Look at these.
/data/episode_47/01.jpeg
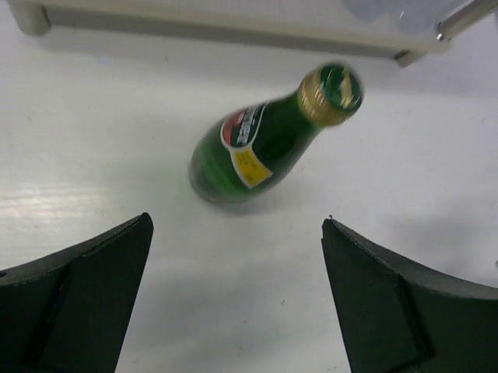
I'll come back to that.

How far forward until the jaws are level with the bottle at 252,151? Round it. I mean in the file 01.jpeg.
5 cm in the pointing direction.

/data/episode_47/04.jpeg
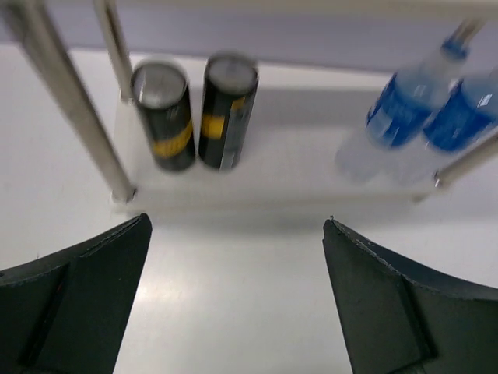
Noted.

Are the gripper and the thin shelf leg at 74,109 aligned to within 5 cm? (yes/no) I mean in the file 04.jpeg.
no

